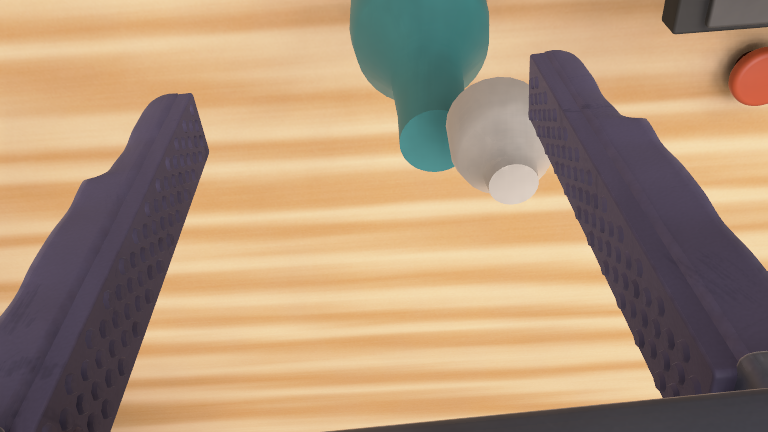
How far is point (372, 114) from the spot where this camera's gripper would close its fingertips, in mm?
355

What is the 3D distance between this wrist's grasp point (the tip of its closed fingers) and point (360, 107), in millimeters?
352

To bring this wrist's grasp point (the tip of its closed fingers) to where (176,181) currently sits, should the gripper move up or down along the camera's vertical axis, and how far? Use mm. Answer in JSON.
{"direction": "down", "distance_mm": 20}

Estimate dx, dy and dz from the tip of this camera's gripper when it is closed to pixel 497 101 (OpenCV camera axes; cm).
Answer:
(3.8, -0.6, 2.9)

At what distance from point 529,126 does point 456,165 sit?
0.025 metres

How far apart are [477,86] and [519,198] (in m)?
0.038

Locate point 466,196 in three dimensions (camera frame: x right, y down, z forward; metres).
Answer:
(0.070, -0.016, 0.569)

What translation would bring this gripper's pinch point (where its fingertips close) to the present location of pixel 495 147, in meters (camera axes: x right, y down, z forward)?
(0.037, 0.008, 0.025)

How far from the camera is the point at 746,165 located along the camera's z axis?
1.818ft

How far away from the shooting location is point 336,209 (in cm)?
57.5

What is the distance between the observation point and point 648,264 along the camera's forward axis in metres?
0.096

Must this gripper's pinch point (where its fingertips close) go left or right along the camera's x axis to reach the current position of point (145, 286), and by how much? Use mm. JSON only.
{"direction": "left", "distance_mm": 38}

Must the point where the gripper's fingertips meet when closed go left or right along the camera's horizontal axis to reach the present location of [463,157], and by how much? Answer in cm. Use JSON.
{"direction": "right", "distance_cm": 2.8}

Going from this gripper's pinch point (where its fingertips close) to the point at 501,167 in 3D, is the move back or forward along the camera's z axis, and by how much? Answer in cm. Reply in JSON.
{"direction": "forward", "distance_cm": 1.9}

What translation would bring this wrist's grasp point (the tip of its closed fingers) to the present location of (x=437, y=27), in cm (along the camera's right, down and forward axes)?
(2.7, -4.9, 10.7)

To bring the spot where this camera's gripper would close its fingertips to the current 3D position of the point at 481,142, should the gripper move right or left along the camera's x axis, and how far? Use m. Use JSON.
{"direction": "right", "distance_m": 0.033}

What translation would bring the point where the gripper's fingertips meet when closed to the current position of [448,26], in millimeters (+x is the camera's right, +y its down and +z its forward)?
(31, -50, 109)

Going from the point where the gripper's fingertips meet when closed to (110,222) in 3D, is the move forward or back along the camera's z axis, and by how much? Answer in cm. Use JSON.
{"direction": "back", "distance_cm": 4.9}

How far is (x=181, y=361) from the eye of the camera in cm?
69.6

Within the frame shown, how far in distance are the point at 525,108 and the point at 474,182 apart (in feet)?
0.087
